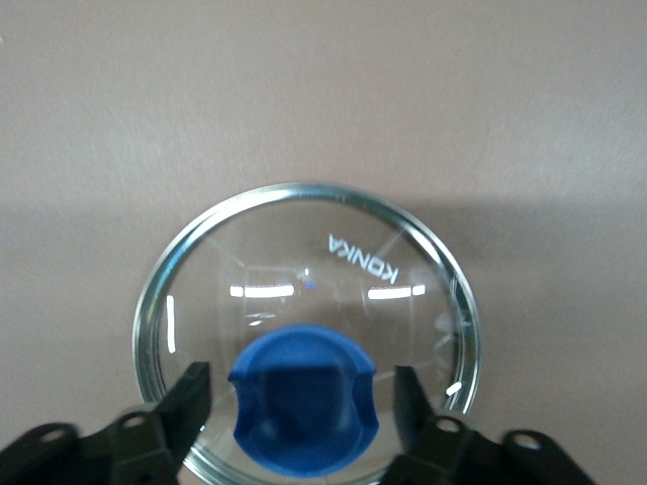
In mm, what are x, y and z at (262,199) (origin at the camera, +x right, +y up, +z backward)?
(-31, 23, -190)

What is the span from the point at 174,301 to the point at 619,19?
0.25m

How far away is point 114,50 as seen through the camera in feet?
0.60

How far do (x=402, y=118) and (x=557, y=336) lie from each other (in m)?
0.14

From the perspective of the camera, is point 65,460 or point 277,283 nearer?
point 65,460

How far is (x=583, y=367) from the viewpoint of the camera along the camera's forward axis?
0.20 metres

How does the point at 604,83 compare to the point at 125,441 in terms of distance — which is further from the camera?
the point at 604,83

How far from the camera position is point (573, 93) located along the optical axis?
188 millimetres

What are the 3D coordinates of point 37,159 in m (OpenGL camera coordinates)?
(-0.139, 0.042, -0.187)

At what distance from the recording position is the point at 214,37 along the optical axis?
0.18 m

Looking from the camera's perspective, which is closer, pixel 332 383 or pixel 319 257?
pixel 332 383

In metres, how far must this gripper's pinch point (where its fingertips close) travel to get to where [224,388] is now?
0.06

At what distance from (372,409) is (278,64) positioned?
15.7 cm

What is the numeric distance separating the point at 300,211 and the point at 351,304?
0.173ft

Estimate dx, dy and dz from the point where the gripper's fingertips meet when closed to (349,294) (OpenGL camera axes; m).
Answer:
(0.022, 0.038, -0.032)

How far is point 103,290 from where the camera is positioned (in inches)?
7.65

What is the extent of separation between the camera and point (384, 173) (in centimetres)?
19.0

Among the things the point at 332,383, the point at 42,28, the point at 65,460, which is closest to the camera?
the point at 65,460

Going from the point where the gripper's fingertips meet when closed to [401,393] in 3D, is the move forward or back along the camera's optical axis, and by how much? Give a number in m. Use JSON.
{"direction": "back", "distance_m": 0.023}

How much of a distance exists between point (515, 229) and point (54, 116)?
0.755ft

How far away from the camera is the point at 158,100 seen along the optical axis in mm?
185

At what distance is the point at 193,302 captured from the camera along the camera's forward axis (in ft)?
0.64

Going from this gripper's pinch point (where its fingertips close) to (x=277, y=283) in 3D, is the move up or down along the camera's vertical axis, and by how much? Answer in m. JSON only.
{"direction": "up", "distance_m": 0.044}

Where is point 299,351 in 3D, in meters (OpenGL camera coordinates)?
(-0.010, -0.038, -0.141)

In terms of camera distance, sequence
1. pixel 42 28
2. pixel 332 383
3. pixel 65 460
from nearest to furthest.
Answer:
pixel 65 460
pixel 332 383
pixel 42 28

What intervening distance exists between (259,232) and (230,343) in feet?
0.19

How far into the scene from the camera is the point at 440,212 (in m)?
0.19
